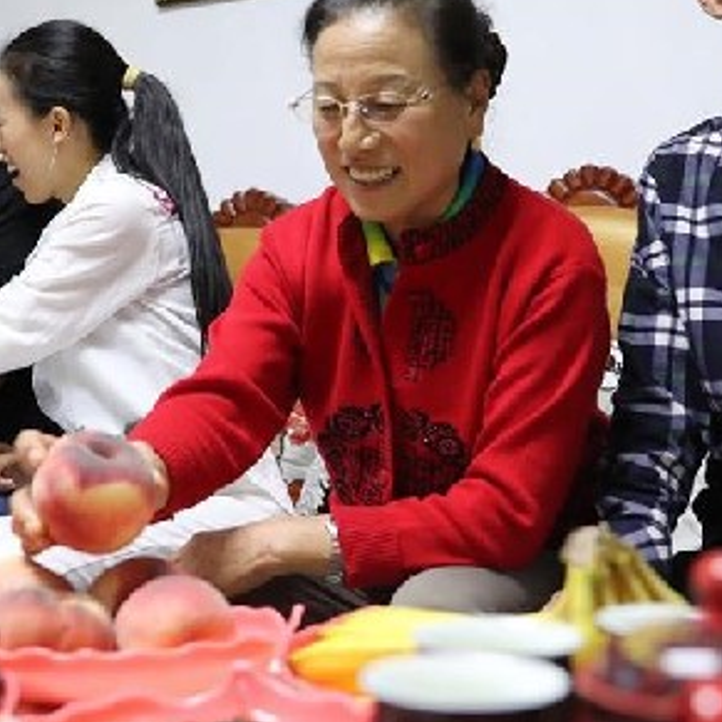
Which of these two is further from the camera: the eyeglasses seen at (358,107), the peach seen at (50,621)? the eyeglasses
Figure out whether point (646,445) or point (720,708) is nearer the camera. point (720,708)
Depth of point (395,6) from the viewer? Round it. ~5 feet
